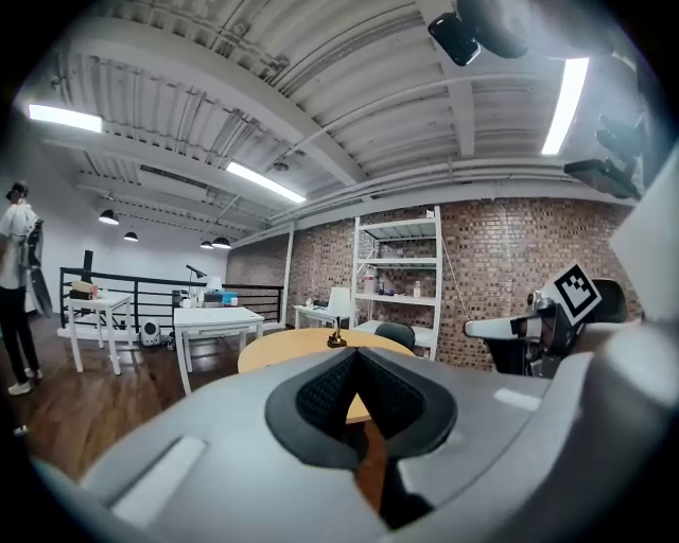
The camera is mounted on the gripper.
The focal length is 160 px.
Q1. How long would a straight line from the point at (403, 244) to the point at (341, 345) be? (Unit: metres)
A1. 1.80 meters

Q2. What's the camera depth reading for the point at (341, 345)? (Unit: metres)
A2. Estimated at 0.95 meters.

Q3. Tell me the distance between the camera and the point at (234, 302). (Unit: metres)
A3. The point at (234, 302) sits about 1.84 meters away.

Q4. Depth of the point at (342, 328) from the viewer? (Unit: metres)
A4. The depth is 2.68 meters.

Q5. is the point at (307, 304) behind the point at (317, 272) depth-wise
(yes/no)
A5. No

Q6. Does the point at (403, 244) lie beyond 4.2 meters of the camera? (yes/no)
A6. No

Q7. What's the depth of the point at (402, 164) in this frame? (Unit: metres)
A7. Looks like 2.13 meters.

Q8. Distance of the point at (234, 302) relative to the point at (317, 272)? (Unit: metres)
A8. Straight line: 1.67 meters.

